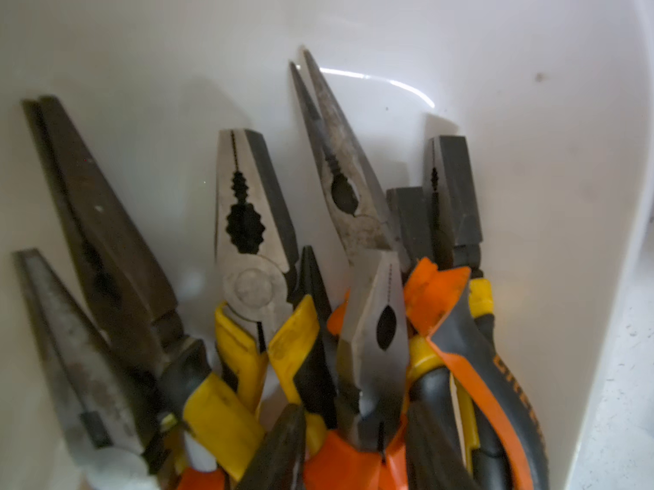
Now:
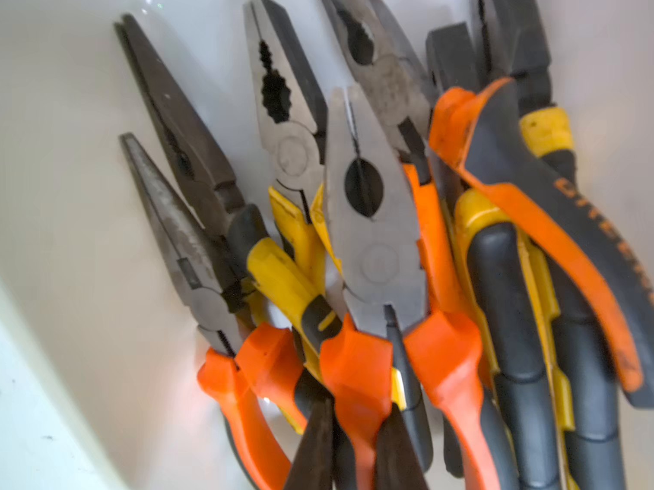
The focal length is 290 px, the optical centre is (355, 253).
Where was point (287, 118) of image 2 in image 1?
[254, 251]
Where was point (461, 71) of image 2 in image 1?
[417, 229]
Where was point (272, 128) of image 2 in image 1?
[233, 256]
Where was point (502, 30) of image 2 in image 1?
[452, 210]
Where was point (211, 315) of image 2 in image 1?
[120, 479]
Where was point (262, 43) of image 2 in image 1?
[238, 174]
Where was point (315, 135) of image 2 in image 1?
[285, 274]
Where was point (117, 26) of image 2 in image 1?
[28, 105]
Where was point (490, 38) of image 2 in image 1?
[440, 206]
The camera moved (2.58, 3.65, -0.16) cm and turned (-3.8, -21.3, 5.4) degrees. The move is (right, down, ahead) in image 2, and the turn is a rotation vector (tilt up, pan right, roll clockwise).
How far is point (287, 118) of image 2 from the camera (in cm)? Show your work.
Match in image 1: (254, 251)
Lens distortion: small, but non-square pixels can throw off triangulation
Estimated depth ≈ 9.9 cm
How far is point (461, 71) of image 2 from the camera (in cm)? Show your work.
Match in image 1: (417, 229)
Lens distortion: small, but non-square pixels can throw off triangulation
Estimated depth ≈ 9.3 cm
